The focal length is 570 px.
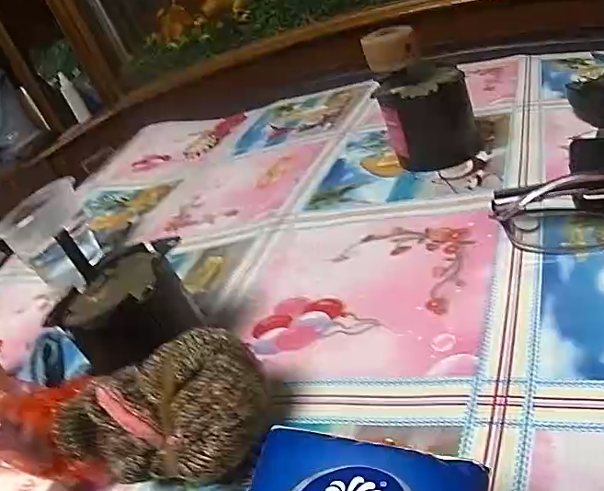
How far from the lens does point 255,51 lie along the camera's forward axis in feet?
4.345

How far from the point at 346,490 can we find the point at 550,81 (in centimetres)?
44.1

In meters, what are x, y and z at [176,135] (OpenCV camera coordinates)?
(-0.152, -0.142, 0.685)

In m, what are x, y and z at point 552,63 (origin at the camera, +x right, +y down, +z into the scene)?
(0.227, -0.187, 0.482)

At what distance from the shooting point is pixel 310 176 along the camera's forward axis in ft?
1.392

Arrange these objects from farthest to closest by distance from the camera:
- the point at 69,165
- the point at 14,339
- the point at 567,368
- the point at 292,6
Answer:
the point at 69,165
the point at 292,6
the point at 14,339
the point at 567,368

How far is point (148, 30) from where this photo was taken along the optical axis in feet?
4.914

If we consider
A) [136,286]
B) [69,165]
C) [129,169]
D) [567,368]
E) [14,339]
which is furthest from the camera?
[69,165]

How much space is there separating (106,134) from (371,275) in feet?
4.861

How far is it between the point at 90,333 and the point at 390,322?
13.2 centimetres

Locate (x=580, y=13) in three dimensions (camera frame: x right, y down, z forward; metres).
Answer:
(0.548, -0.528, 1.013)

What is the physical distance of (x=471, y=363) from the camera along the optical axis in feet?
0.676

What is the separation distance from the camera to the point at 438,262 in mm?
270

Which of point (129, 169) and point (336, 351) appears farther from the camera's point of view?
point (129, 169)

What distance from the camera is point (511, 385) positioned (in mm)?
190

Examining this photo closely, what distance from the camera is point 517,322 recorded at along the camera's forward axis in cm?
21.6

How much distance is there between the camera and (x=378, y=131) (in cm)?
45.8

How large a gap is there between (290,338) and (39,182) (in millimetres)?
1560

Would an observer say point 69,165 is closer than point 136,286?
No

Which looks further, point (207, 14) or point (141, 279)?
point (207, 14)

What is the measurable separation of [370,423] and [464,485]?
3.70 inches

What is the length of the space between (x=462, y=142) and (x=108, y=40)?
1.445m

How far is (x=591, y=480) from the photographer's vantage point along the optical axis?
0.145 m
